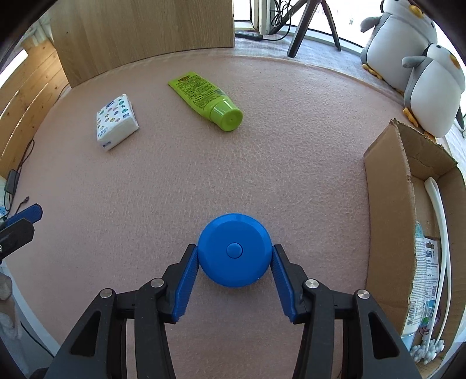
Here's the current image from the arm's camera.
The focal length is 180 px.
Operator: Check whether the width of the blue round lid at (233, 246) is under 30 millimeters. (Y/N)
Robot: N
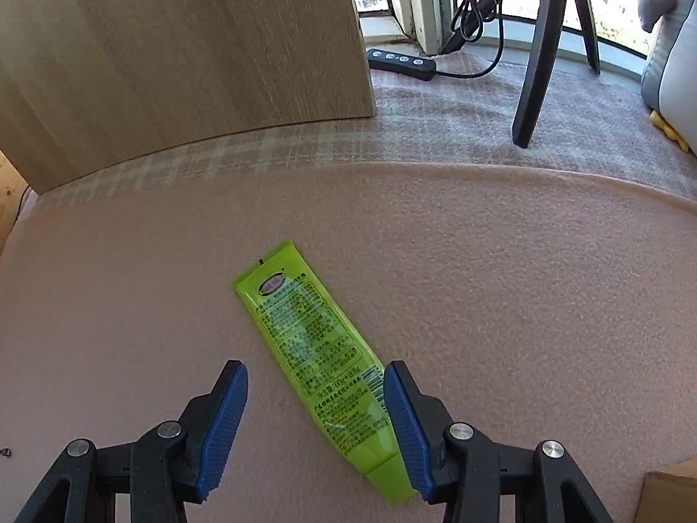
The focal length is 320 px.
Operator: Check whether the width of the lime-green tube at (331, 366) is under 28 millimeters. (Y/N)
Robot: N
